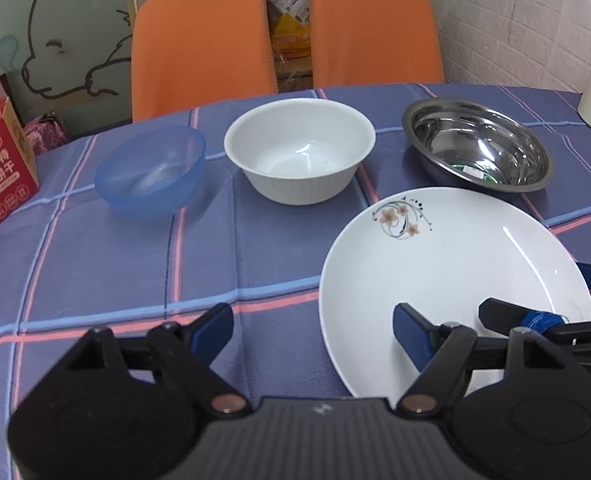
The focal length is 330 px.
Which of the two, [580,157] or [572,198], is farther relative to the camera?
[580,157]

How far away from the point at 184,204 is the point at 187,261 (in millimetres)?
54

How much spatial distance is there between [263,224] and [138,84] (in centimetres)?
67.2

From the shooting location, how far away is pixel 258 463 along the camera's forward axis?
44mm

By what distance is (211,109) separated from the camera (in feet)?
1.181

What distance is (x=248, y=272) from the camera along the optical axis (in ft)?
0.697

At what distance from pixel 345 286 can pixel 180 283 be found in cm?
11.0

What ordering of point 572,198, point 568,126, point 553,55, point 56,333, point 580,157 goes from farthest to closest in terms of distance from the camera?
point 553,55 → point 568,126 → point 580,157 → point 572,198 → point 56,333

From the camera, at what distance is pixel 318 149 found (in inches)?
11.03

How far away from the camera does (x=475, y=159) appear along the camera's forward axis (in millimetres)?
269

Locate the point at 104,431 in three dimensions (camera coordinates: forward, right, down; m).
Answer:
(0.047, -0.038, 0.037)

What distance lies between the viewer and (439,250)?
0.679 feet

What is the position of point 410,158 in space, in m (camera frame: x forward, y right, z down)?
(0.281, 0.105, -0.076)

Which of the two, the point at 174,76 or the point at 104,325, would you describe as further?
the point at 174,76

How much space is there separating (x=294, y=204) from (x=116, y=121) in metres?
1.363

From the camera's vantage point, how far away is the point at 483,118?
0.262m

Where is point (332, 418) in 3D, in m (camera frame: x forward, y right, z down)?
(0.056, 0.006, 0.035)

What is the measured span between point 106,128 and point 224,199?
134.3 cm

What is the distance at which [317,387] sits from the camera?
162mm

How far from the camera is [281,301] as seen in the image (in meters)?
0.198

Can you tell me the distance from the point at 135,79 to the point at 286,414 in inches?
32.91

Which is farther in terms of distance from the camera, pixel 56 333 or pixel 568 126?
pixel 568 126

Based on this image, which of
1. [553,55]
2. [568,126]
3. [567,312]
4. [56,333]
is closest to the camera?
[567,312]
